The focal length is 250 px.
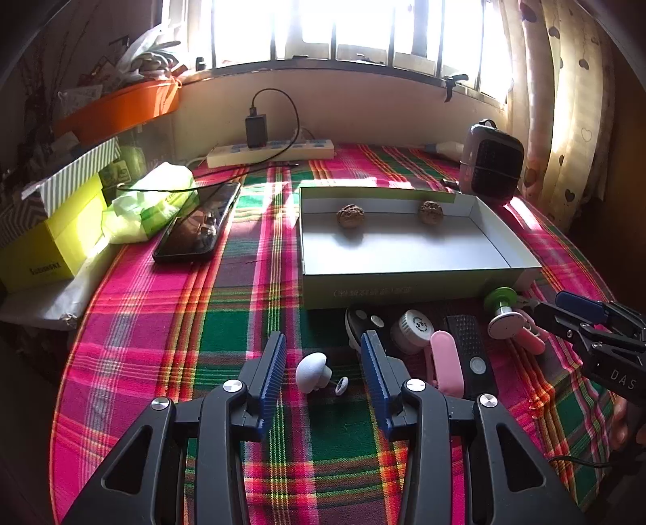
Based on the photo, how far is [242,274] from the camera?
21.4cm

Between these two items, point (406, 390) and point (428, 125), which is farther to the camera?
point (428, 125)

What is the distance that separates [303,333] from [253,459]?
94 mm

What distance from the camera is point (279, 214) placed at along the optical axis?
0.284 metres

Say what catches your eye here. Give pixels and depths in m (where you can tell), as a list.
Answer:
- small white ring [341,386]
- smooth white mushroom-shaped knob [312,372]: 0.129 m
- round white ridged cap [416,326]: 0.150 m
- glossy black phone [198,222]: 0.265 m
- crinkled green packet [152,202]: 0.243 m
- black remote [470,351]: 0.136 m

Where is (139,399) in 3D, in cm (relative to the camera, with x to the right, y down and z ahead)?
(-12.8, 8.7, 12.2)

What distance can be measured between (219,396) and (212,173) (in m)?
0.441

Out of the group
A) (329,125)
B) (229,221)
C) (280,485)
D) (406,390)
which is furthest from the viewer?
(329,125)

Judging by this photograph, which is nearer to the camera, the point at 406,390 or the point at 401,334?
the point at 406,390

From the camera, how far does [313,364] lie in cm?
13.2

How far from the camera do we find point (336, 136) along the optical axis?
53.8cm

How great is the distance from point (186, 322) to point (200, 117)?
20.38 inches

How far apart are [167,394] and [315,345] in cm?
11.1

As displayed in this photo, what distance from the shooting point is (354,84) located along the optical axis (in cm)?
45.1

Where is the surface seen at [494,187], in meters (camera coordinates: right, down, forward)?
(0.286, -0.143, 0.324)

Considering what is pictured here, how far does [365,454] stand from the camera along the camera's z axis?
0.370 ft

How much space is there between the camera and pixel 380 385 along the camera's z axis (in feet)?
0.261

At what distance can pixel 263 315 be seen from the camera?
184mm
